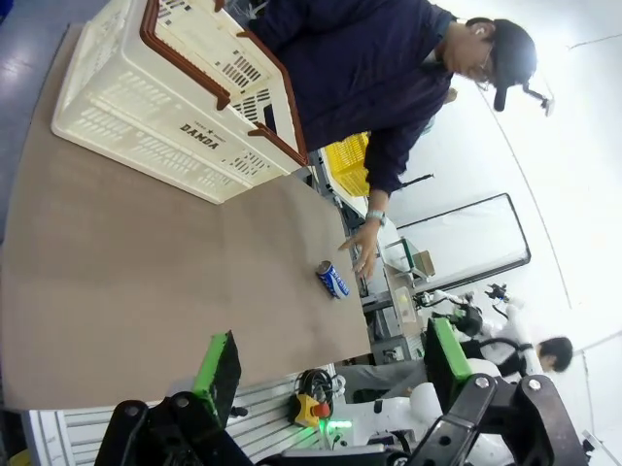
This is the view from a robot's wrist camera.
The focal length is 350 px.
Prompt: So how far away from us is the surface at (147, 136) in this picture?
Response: 438 millimeters.

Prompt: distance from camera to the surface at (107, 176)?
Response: 451 millimeters.

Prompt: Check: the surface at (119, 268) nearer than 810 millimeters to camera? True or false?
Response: True.

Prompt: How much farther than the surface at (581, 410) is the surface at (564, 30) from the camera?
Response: 622 millimeters.

